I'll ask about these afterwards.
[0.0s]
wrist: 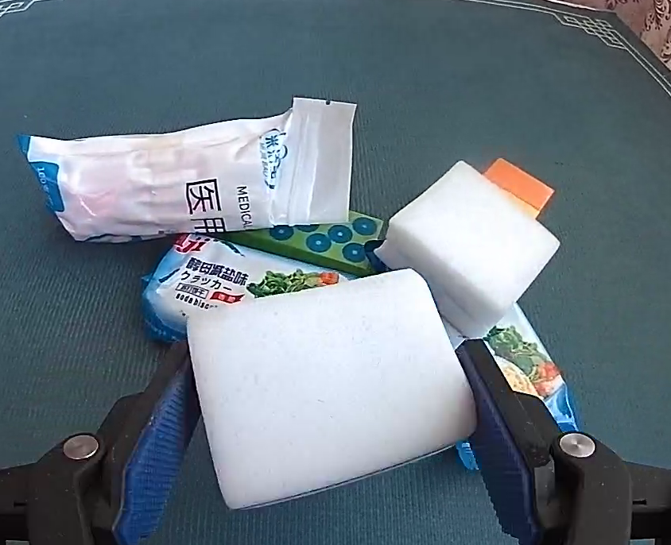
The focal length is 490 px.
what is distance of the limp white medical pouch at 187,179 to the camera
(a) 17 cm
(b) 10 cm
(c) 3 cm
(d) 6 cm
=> (a)
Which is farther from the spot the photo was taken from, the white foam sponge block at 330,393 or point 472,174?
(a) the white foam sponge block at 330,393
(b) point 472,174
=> (b)
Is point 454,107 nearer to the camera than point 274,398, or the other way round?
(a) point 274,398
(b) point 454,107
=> (a)
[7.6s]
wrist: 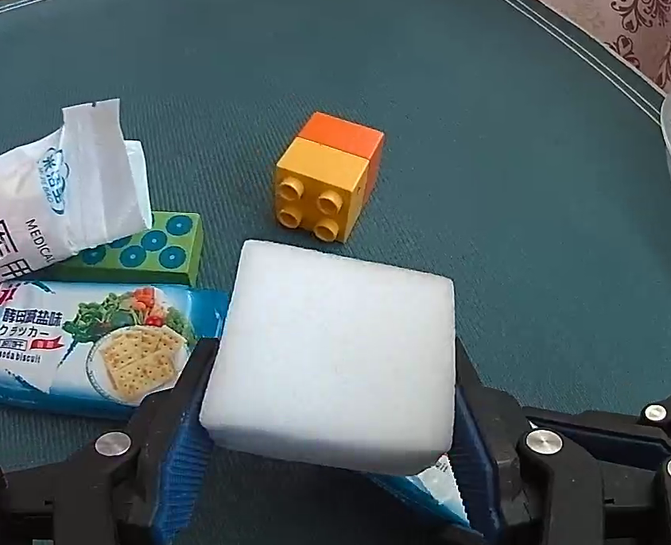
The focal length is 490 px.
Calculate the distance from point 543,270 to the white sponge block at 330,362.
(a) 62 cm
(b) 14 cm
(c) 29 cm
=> (b)
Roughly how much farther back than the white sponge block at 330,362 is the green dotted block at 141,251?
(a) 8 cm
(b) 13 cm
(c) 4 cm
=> (a)
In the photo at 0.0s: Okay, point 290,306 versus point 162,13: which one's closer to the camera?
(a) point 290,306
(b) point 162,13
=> (a)
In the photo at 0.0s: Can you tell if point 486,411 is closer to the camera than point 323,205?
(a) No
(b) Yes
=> (b)
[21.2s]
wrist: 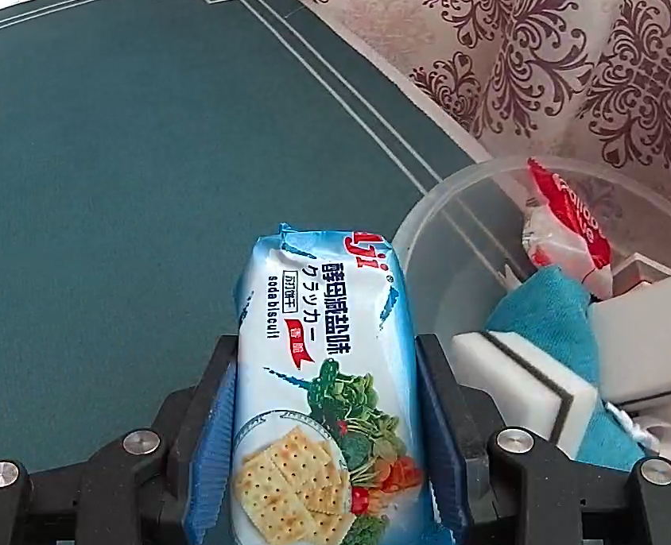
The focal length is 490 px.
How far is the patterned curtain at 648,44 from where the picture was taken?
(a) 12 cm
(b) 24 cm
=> (b)
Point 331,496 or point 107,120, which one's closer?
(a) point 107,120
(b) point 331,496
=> (b)
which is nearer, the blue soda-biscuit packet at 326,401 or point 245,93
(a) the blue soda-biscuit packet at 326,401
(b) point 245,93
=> (a)
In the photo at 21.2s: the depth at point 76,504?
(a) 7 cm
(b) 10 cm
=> (a)
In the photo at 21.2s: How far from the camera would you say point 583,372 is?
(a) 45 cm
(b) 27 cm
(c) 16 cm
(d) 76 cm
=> (c)
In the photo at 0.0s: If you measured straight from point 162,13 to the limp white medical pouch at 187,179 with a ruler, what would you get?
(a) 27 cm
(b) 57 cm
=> (a)
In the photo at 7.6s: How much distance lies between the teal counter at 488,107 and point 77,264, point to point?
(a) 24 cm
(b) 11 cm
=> (a)
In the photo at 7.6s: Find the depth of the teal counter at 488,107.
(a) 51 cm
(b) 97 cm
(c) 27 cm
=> (c)
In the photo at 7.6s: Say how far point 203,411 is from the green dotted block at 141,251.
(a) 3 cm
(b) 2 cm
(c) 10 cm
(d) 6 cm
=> (c)
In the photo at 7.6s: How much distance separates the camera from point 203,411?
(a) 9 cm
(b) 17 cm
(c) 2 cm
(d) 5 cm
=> (a)
